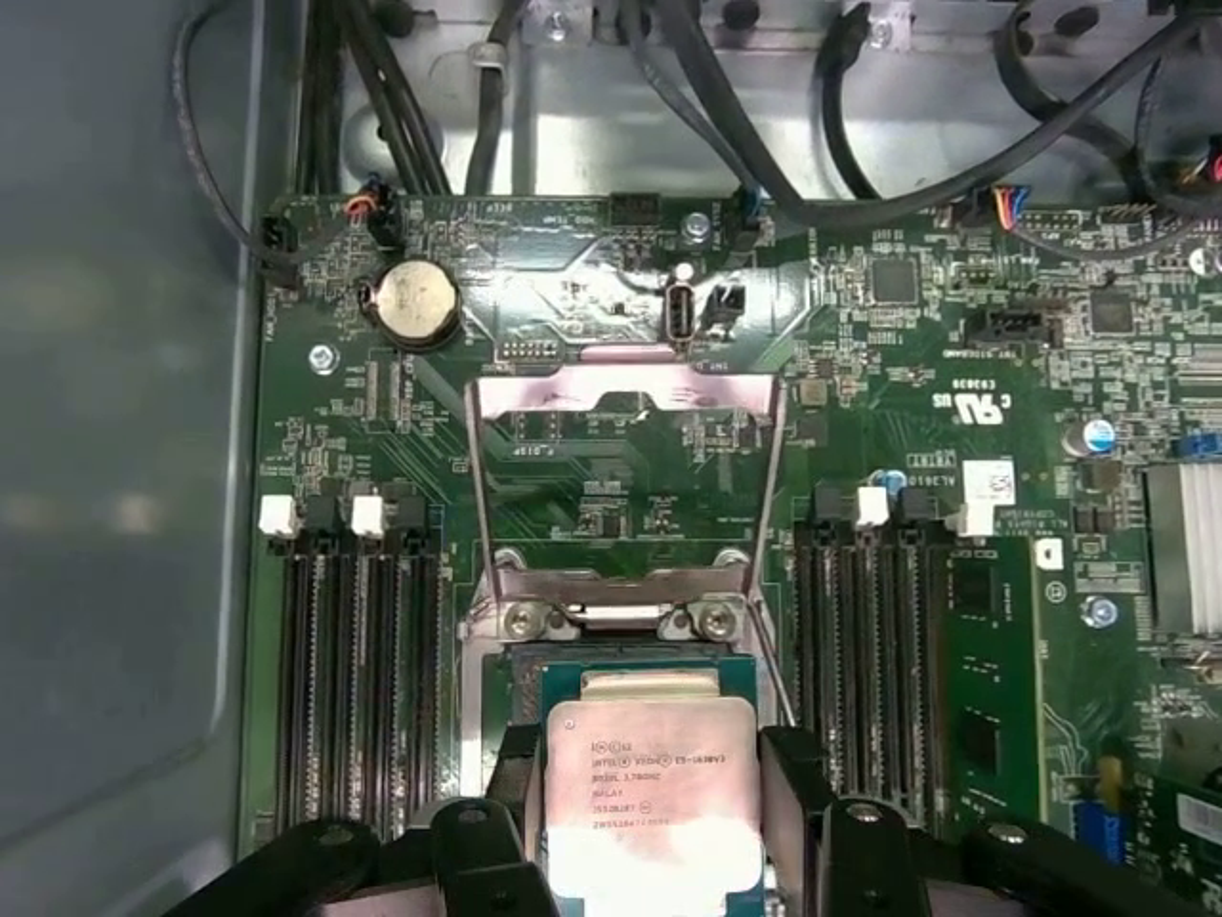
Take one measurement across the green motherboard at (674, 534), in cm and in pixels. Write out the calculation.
Physical span ≈ 20.9 cm
Endpoints: (301, 514), (1149, 560)
Span in pixels = sqrt((1149 - 301)^2 + (560 - 514)^2) = 849 px
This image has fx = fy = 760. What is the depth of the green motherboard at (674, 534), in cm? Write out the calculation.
Depth = focal length * physical span / span in pixels = 760 * 20.9 / 849 = 18.7 cm
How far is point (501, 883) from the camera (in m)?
0.091
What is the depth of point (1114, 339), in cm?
19.7
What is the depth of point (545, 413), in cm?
19.0
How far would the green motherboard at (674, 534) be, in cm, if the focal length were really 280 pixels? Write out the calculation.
Depth = focal length * physical span / span in pixels = 280 * 20.9 / 849 = 6.9 cm
